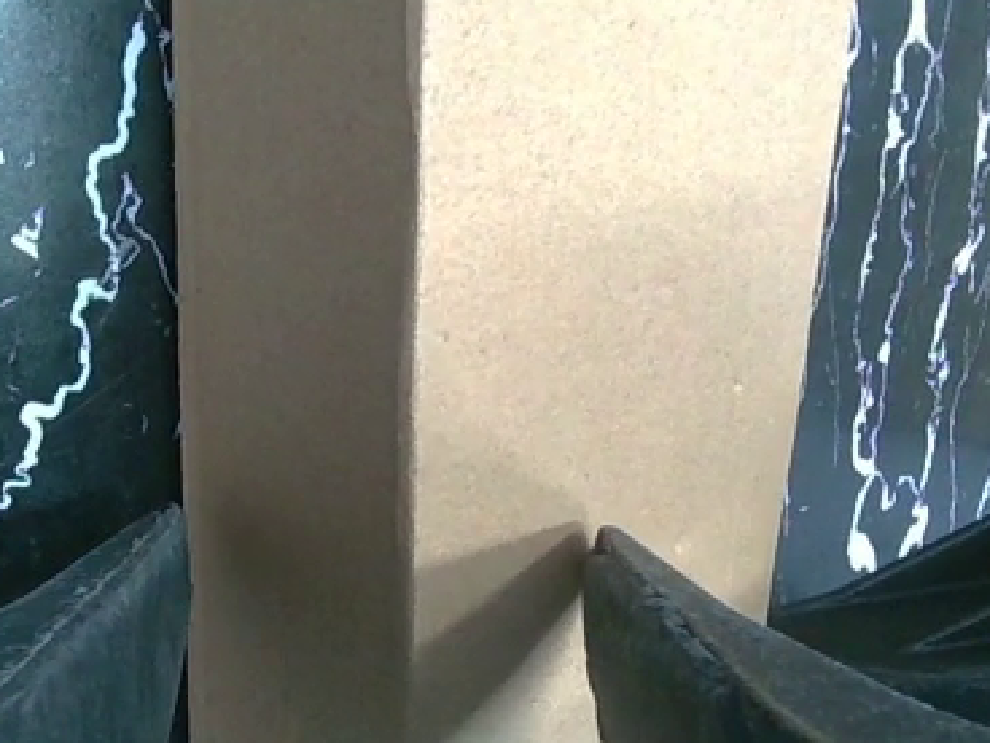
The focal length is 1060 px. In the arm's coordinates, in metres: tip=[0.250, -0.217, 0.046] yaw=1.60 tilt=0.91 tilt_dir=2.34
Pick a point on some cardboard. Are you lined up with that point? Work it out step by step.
Cardboard: at (515, 9)
Where the gripper would land if it went straight down: (379, 547)
Error right in the image ≈ 0.000 m
Error up in the image ≈ 0.071 m
Image right, in the arm's axes = (cos(yaw), sin(yaw)) = (cos(1.60), sin(1.60)) = (-0.029, 1.000)
Image up, in the arm's axes = (-sin(yaw), cos(yaw)) = (-1.000, -0.029)
Move = error right × image right + error up × image up = 0.000 × (-0.029, 1.000) + 0.071 × (-1.000, -0.029) = (-0.071, -0.002) m
Goal = tip + move = (0.250, -0.217) + (-0.071, -0.002) = (0.179, -0.219) m
Length of the move = √((-0.071)² + (-0.002)²) = 0.071 m
Lined up (within 0.02 m)? 0.071 ≥ 0.02, so no
